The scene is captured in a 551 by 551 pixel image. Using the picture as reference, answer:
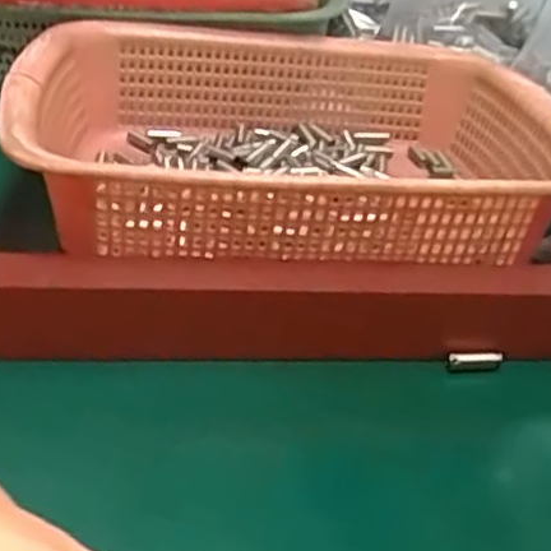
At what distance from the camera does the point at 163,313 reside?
12.75 inches

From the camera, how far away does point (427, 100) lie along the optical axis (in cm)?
53.3

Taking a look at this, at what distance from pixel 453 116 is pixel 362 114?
2.42 inches

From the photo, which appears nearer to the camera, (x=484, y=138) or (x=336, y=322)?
(x=336, y=322)

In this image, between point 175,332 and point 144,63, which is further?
point 144,63

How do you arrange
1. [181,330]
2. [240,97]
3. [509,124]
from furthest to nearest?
1. [240,97]
2. [509,124]
3. [181,330]

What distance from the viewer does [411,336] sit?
345mm

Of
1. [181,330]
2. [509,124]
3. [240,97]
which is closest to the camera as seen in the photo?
[181,330]

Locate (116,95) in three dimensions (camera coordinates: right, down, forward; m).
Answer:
(-0.103, -0.118, 0.505)

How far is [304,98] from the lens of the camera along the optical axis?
52.7cm

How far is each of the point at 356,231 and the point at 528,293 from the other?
0.083 metres

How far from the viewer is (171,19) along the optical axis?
503 millimetres

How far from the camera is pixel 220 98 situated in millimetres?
519

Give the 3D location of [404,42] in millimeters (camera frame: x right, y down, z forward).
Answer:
(87, -157, 521)

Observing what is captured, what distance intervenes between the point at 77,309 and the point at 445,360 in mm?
164

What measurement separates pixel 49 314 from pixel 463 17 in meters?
0.373

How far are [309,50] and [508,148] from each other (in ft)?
0.475

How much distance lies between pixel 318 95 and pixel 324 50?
3.0 centimetres

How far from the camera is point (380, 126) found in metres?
0.542

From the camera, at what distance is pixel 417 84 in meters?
0.528

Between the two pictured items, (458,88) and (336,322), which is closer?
(336,322)

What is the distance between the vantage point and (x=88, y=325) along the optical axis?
0.324m

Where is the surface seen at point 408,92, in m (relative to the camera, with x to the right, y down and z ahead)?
(0.091, -0.125, 0.530)
